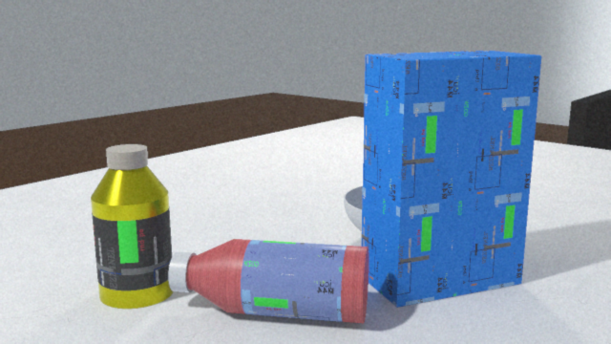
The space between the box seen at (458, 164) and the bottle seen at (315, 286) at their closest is 16 millimeters.
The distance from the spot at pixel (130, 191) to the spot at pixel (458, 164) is 244 millimeters.
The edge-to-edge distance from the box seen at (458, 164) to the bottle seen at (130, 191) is 156 millimeters.
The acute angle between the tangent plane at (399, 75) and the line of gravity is 0°.
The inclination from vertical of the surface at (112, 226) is 0°.
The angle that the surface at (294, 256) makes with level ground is 29°.
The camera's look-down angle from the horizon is 14°.
